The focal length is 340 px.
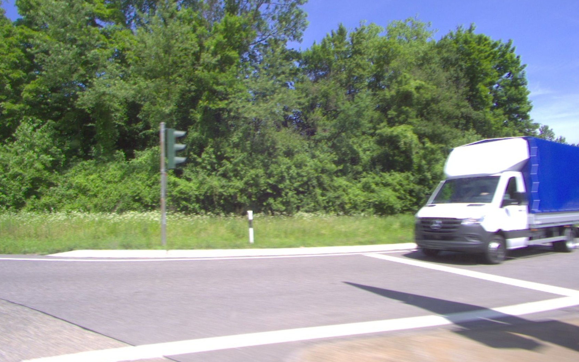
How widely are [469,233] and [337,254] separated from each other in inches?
140

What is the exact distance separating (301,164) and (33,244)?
589 inches

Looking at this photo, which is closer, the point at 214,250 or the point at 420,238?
the point at 420,238

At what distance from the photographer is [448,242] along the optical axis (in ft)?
26.7

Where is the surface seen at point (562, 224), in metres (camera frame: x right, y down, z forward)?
(7.79, 1.19, 9.78)

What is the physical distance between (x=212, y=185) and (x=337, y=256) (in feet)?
38.8

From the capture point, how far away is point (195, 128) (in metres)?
24.5

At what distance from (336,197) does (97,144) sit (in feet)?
59.3

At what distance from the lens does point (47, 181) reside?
1899 cm

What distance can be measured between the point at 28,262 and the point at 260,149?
15.2 meters

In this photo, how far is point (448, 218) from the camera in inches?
324

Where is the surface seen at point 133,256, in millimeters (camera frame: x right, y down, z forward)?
(-4176, 1950, 8961)

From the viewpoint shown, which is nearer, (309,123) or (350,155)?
(350,155)

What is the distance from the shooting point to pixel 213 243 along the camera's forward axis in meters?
12.0

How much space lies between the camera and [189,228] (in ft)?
45.7

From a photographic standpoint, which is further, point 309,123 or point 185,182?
point 309,123

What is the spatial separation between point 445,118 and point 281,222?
21.5 m

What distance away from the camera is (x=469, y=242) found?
784 centimetres

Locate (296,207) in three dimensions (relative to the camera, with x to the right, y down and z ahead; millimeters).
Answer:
(489, 1764, 22872)

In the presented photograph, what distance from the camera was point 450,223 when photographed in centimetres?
830

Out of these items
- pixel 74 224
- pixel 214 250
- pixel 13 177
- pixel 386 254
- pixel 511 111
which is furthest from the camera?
pixel 511 111

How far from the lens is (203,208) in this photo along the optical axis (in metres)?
21.0

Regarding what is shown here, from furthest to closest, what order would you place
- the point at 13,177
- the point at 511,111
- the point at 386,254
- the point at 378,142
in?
the point at 511,111 > the point at 378,142 > the point at 13,177 > the point at 386,254
